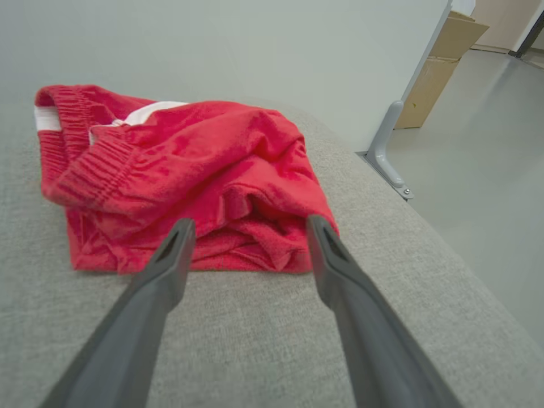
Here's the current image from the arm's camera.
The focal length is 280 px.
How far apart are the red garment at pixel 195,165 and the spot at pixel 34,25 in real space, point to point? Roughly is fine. The real-world distance between the red garment at pixel 195,165 and the spot at pixel 34,25 is approximately 20 inches.
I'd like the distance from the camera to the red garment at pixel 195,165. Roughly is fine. The red garment at pixel 195,165 appears at a camera distance of 5 inches.
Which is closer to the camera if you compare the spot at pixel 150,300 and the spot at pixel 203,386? Depth-wise, of the spot at pixel 150,300 and the spot at pixel 203,386, the nearer is the spot at pixel 150,300.
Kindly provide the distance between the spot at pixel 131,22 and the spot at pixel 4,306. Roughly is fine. A string stretched from the spot at pixel 131,22 to the spot at pixel 4,306 would measure 20 inches.
